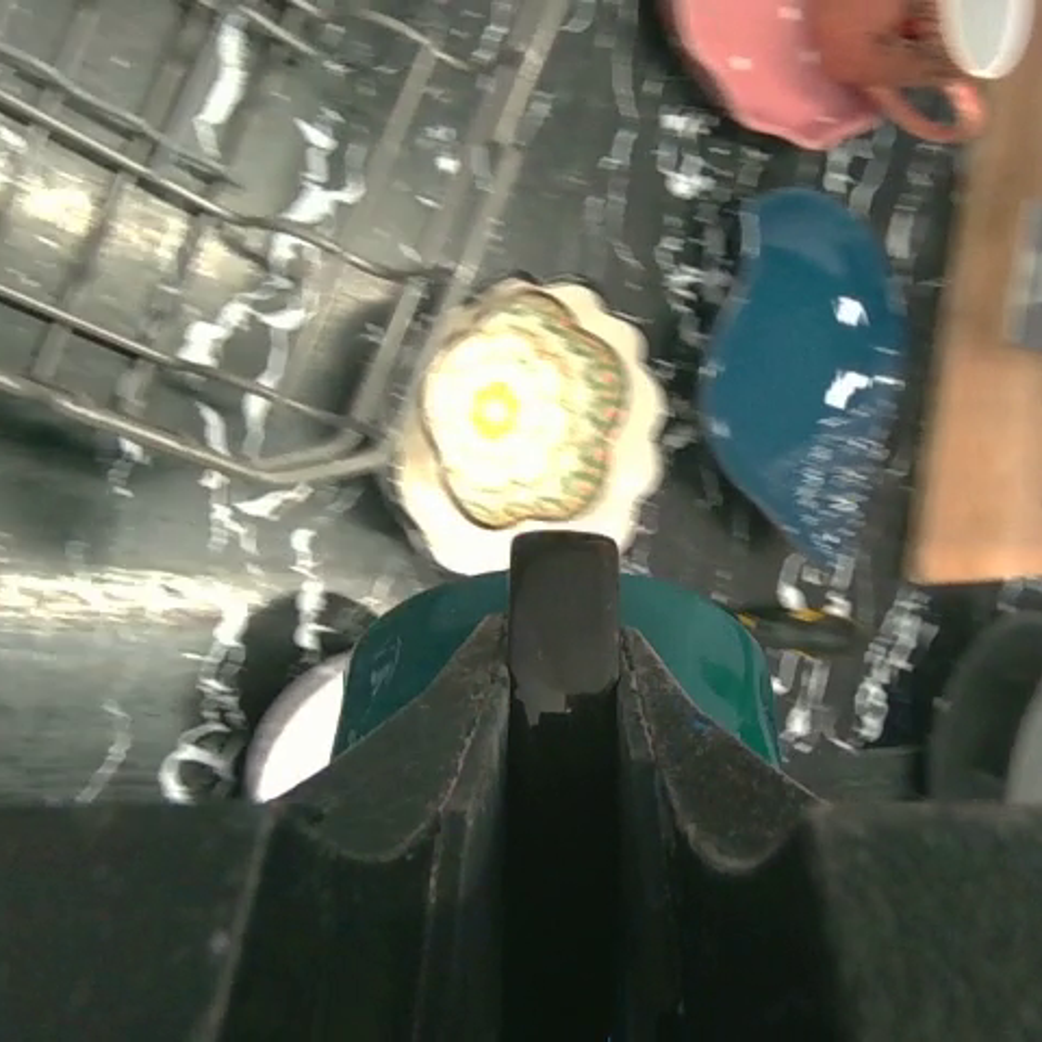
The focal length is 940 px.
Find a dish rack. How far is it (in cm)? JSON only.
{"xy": [424, 281], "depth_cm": 40.0}
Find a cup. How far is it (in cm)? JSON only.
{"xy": [943, 44], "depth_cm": 43.4}
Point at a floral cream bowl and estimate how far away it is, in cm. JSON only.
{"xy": [528, 446], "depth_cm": 42.4}
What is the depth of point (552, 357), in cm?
41.3
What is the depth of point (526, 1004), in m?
0.098
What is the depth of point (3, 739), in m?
0.336
